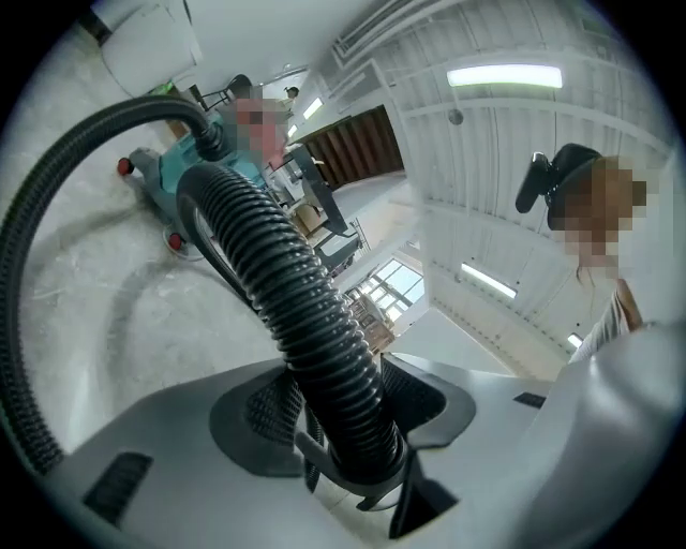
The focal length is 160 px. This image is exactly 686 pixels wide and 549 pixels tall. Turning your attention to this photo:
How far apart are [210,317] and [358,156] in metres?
3.703

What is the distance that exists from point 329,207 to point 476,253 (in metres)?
2.995

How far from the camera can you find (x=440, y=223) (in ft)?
10.045

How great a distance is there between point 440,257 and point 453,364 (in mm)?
3982

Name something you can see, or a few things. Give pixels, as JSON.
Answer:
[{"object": "hose", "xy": [288, 288]}]

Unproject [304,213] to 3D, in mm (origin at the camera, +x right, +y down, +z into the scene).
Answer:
(-515, -866, 2146)

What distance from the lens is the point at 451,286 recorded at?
3.985 meters

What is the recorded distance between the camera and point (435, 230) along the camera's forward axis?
3284 mm

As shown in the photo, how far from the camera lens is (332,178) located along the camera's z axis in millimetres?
3523

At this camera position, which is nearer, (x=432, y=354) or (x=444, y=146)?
(x=432, y=354)

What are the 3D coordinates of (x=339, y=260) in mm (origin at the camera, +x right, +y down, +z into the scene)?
(-52, -310, 3130)

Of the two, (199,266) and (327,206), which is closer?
(199,266)

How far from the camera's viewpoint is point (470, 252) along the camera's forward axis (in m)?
2.795

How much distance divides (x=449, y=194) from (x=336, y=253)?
7.757ft

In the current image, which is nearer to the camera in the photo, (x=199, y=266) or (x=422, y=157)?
(x=199, y=266)

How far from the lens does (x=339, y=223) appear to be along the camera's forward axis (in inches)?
69.58

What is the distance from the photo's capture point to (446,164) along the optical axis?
2044 millimetres

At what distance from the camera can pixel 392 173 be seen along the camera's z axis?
9.974 feet
